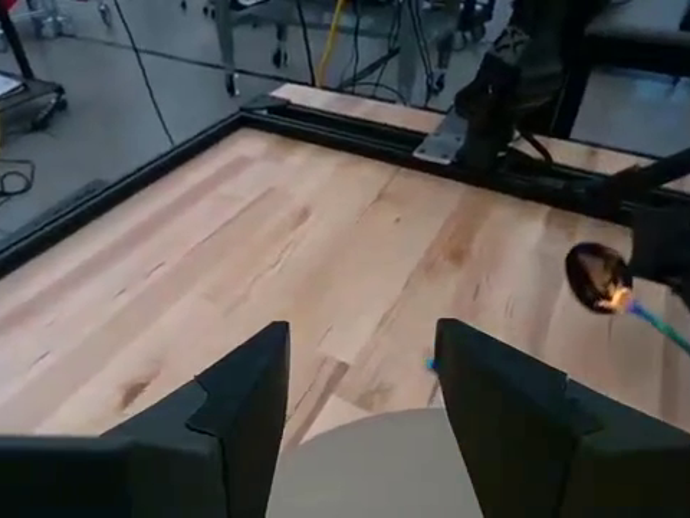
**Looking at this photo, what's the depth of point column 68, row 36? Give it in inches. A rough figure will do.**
Roughly 150 in.

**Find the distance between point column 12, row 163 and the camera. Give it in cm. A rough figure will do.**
About 221 cm from the camera.

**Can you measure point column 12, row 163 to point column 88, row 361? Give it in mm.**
I get 2388 mm.

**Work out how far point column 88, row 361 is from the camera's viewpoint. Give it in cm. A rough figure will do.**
It's about 38 cm away.

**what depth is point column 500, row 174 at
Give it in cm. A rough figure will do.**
Depth: 59 cm.

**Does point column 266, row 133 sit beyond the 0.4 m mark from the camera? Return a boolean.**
True

